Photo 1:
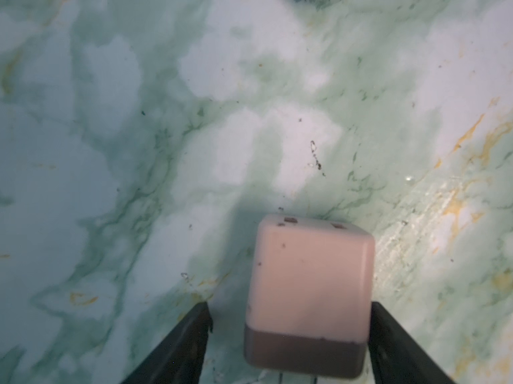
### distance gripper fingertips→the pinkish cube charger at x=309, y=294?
Close to 33 mm.

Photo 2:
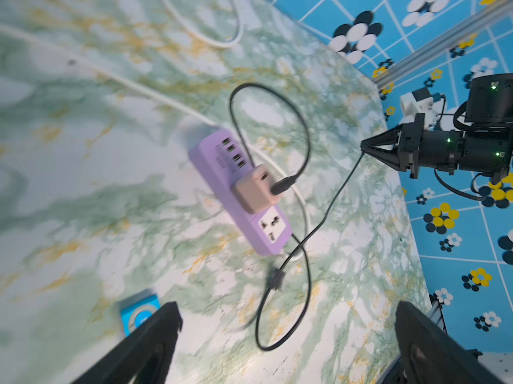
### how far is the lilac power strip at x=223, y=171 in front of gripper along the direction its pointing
185 mm.

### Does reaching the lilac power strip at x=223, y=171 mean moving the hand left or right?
The answer is left.

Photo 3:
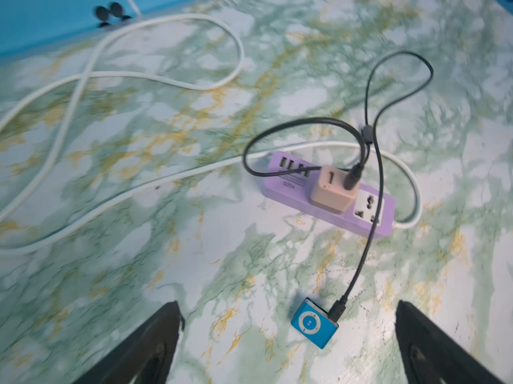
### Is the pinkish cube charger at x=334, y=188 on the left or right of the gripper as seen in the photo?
My answer: right.

